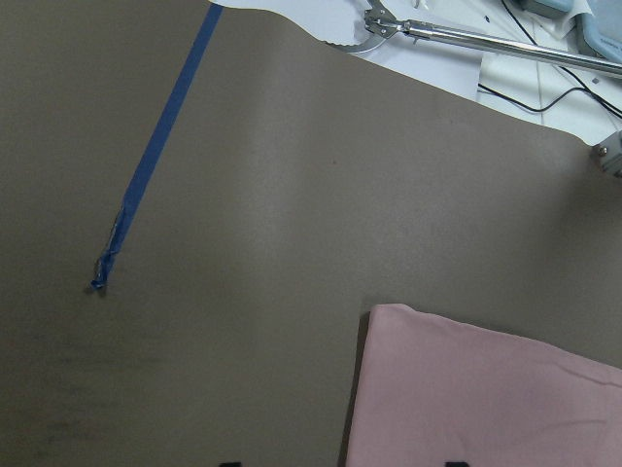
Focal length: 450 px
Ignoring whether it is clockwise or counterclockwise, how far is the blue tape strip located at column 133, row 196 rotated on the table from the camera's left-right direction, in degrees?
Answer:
79
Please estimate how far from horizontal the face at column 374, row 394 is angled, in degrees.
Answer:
1
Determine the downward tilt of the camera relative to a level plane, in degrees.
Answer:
60
